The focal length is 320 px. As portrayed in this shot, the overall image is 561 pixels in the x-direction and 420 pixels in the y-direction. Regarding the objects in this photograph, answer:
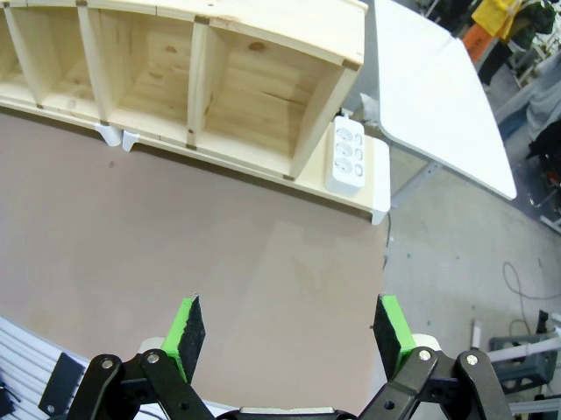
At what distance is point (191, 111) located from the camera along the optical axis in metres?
0.479

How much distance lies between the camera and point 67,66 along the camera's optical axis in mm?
545

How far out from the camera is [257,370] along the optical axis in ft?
1.579

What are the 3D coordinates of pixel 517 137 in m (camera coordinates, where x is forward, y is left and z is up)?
(3.067, -2.927, 0.975)

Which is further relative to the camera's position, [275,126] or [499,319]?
[499,319]

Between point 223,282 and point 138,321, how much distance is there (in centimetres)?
16.3

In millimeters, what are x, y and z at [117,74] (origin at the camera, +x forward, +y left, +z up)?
(495, 304, 264)

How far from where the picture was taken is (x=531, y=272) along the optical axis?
211.0 cm

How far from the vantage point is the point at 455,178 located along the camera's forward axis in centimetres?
224.8

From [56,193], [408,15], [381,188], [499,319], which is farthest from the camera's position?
[499,319]

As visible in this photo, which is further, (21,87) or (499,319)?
(499,319)

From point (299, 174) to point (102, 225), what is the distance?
14.76 inches

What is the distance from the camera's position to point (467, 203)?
7.115 feet

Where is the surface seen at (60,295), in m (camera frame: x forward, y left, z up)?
(0.439, 0.379, -0.135)

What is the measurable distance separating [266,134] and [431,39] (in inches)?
50.44

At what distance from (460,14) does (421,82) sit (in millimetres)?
3329

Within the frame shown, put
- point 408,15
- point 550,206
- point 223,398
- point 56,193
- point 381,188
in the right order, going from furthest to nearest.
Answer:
point 550,206 > point 408,15 > point 381,188 > point 56,193 > point 223,398

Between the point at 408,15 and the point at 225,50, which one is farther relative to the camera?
the point at 408,15

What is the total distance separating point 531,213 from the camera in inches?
97.62

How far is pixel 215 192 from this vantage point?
23.67 inches

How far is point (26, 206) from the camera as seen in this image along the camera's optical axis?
1.567 ft

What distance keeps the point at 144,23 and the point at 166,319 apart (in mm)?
550

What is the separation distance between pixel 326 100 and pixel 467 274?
1.967 m
